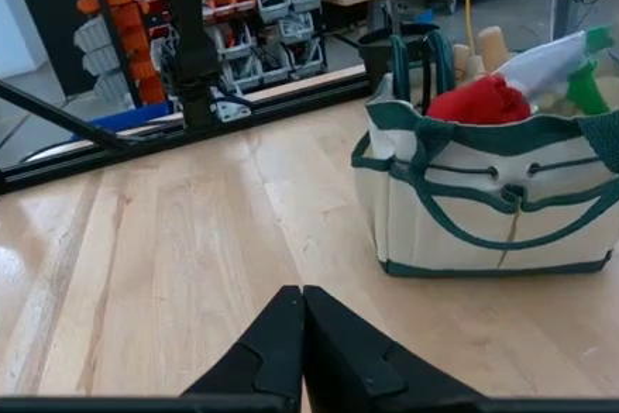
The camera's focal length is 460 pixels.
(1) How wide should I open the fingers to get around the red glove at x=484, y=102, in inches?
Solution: About 1.1 in
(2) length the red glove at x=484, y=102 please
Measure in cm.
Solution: About 5.7 cm
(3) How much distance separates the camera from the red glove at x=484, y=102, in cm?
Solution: About 28.2 cm
